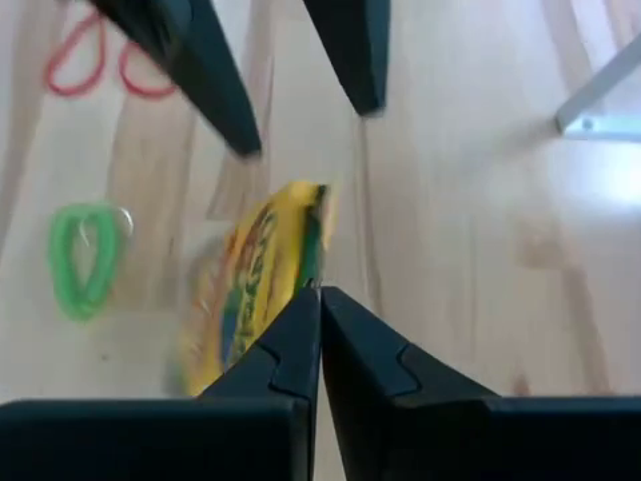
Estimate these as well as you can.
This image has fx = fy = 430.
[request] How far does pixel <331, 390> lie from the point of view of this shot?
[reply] ~3.7 inches.
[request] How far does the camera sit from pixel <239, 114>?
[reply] ~4.7 inches.
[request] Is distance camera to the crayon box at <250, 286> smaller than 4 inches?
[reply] Nope.
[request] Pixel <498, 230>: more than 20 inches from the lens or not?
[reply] Nope.
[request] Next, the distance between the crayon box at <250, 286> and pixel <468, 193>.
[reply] ~6.7 inches.
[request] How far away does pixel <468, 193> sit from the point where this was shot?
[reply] ~10.2 inches.
